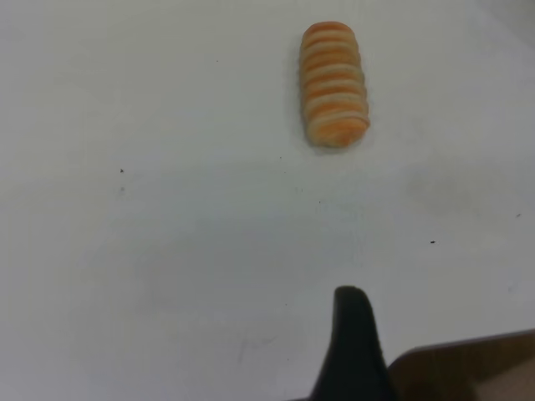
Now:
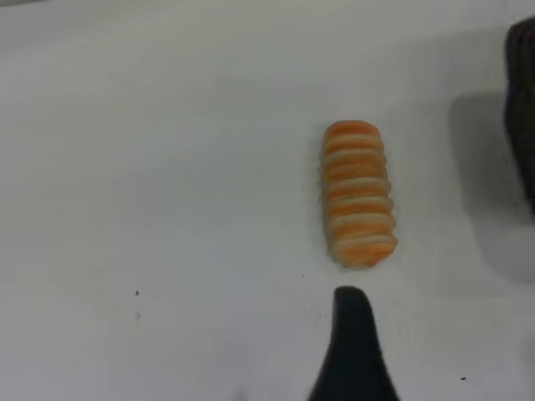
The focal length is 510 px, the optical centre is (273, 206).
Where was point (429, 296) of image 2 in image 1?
[401, 173]
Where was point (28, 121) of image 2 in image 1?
[23, 32]
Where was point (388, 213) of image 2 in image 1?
[361, 96]
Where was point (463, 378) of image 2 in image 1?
[432, 242]
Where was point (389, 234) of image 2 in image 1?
[362, 113]
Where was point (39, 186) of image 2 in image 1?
[31, 84]
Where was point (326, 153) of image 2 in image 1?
[303, 50]
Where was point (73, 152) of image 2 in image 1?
[64, 56]
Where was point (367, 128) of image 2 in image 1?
[342, 26]
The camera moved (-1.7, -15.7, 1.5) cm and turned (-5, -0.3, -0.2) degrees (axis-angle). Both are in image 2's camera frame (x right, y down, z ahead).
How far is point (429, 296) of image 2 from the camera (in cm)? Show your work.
In image 1: (401, 173)
Lens distortion: small
Corrected for the turn = (401, 173) rotated by (5, 0.3, 0.2) degrees = (405, 128)
Parallax in y = 128 - 296 = -168 px
Pixels from centre = 128 - 206 = -78 px
Depth = (focal length * move down - pixels from centre * move ahead) / parallax = (510 * (-15.7) - (-78) * 1.5) / (-168) = (-8007 - (-117)) / (-168) = -7890 / (-168) = 47.0 cm
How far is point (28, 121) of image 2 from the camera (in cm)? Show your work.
In image 1: (23, 32)
Lens distortion: small
Corrected for the turn = (23, 32) rotated by (5, 0.3, 0.2) degrees = (18, -20)
Parallax in y = -20 - 121 = -141 px
Pixels from centre = -20 - 206 = -226 px
Depth = (focal length * move down - pixels from centre * move ahead) / parallax = (510 * (-15.7) - (-226) * 1.5) / (-141) = (-8007 - (-339)) / (-141) = -7668 / (-141) = 54.4 cm
